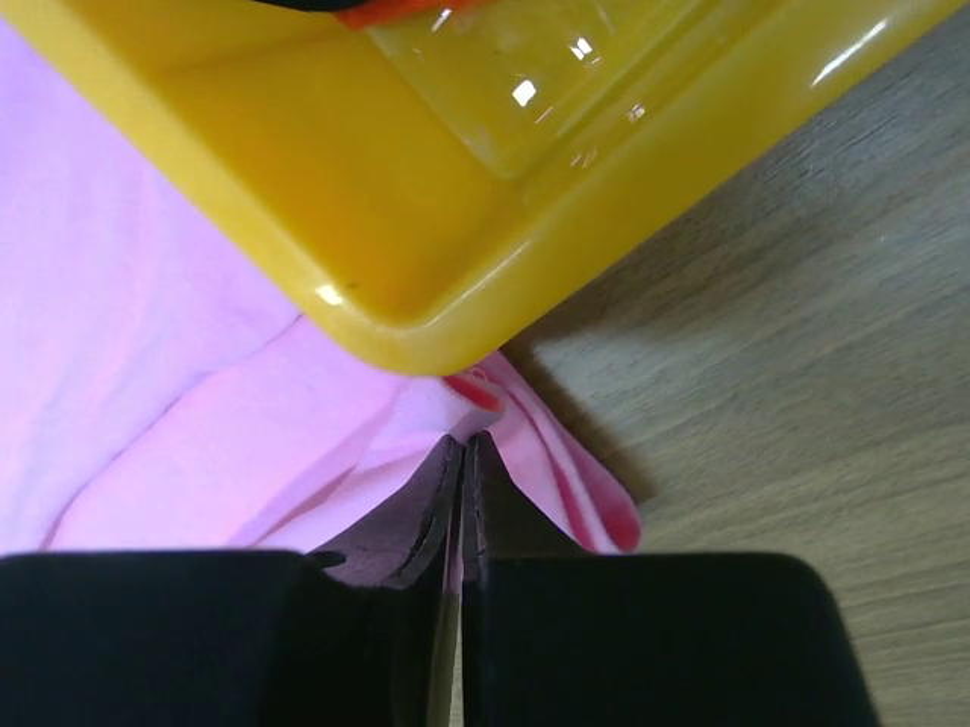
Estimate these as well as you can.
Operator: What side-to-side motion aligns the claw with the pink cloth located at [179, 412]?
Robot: 11.1 centimetres left to line up with the pink cloth.
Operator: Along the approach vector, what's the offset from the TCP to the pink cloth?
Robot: It's 5.1 centimetres.
